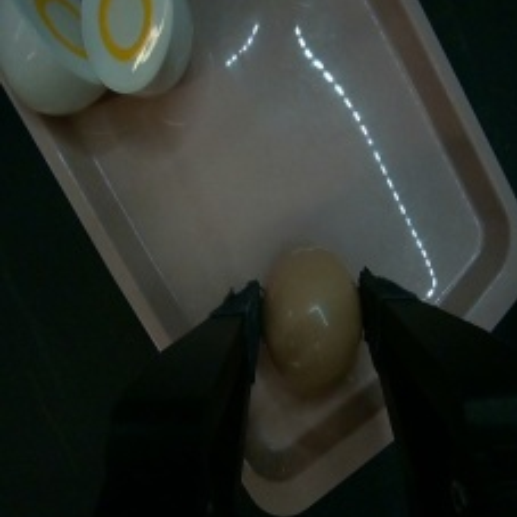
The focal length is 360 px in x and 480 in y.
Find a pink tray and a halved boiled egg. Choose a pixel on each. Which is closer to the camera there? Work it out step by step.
Pink tray: at (433, 167), depth ≈ 16.2 cm
Halved boiled egg: at (87, 26), depth ≈ 12.8 cm
Comparison: 12.8 < 16.2
Answer: halved boiled egg
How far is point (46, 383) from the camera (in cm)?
15.8
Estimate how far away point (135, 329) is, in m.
0.159
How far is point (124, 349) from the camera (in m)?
0.159
